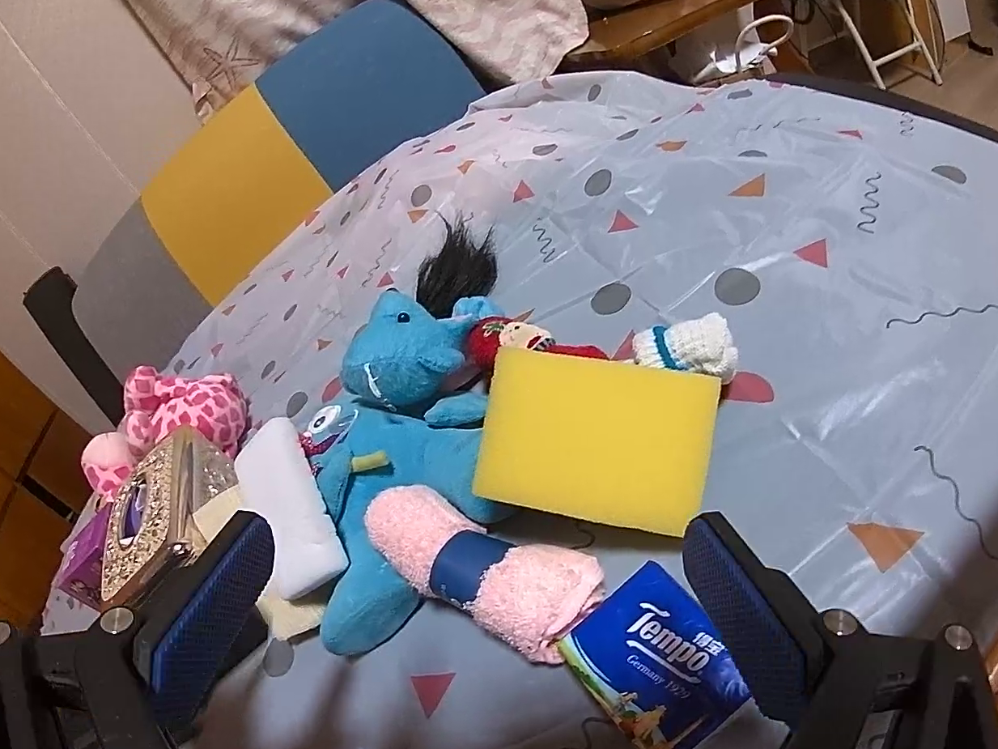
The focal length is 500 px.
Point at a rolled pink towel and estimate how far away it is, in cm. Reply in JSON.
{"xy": [489, 571], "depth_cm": 20.3}
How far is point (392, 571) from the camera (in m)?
0.238
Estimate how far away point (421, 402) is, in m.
0.300
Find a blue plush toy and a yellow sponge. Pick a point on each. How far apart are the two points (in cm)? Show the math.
Blue plush toy: at (400, 425), depth ≈ 29.1 cm
Yellow sponge: at (594, 441), depth ≈ 19.9 cm
Gap in the image plane ≈ 9.4 cm
Depth gap = 29.1 − 19.9 = 9.2 cm
Distance = √(gap in the image plane² + depth gap²) = √(9.4² + 9.2²) = 13.2 cm
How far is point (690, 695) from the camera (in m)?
0.129
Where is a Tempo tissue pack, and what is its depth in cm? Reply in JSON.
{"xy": [659, 664], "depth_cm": 14.4}
